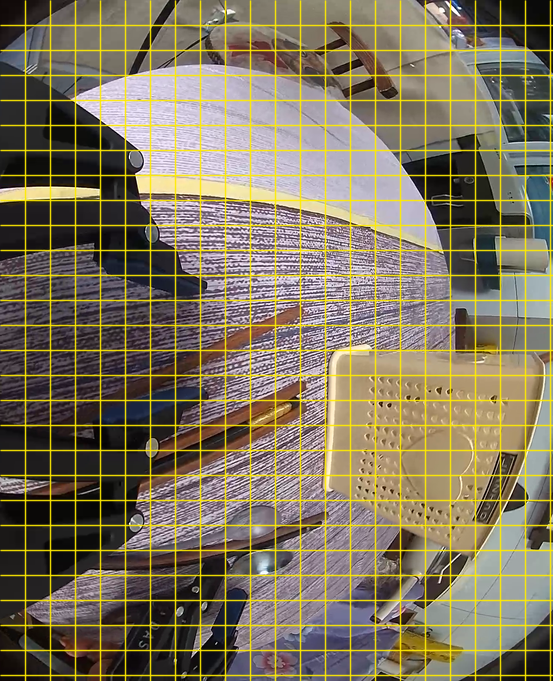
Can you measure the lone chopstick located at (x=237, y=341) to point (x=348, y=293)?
110 mm
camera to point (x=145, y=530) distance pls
111 mm
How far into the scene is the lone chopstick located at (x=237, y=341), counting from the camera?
144 mm
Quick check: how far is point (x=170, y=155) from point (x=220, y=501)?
208 mm
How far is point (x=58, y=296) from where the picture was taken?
86 mm
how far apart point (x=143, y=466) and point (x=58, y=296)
81 mm
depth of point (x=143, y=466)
67 mm
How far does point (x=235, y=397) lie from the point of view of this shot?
146 mm
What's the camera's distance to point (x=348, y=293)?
205 mm
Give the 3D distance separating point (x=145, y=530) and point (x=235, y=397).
101 mm
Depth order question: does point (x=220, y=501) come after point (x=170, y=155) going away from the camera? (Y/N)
Y
